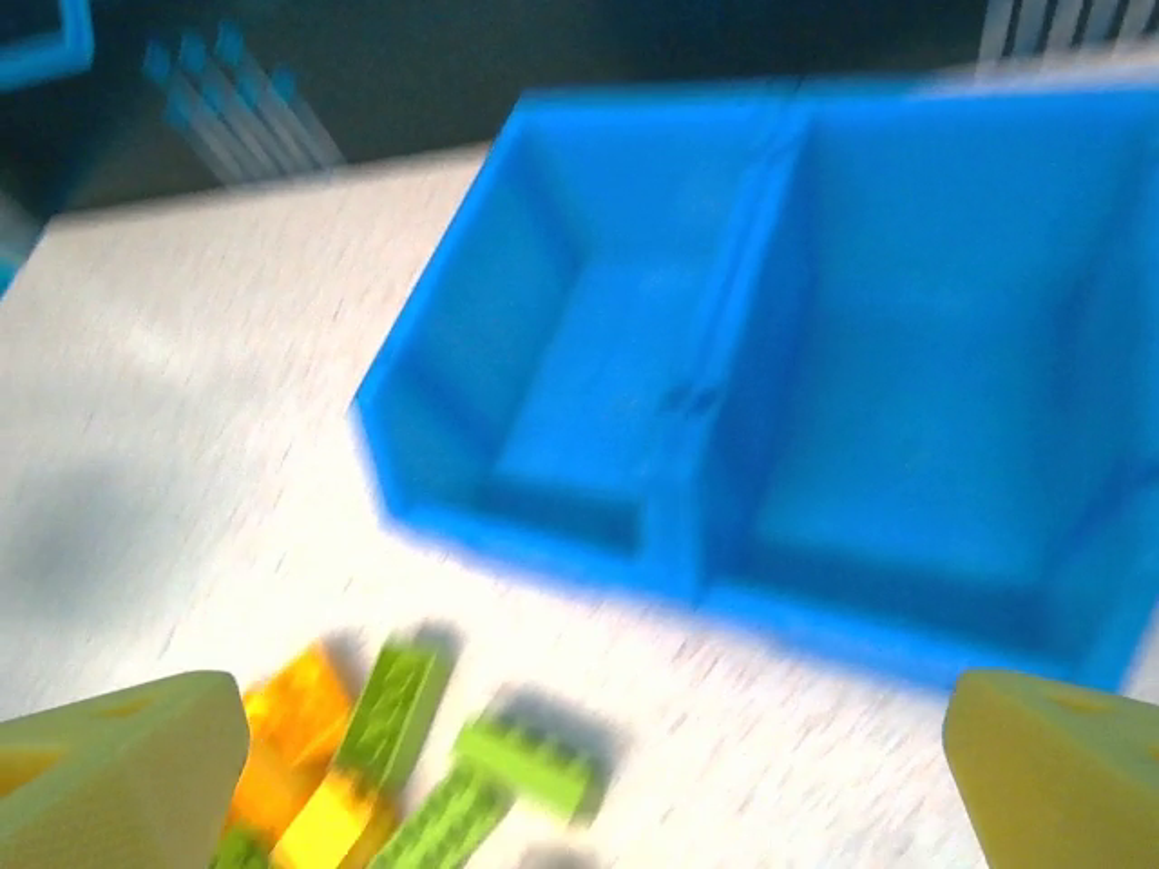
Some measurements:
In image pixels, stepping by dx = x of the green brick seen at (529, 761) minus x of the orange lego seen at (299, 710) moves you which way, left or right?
Right
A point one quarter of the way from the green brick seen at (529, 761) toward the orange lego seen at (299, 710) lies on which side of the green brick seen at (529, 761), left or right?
Left
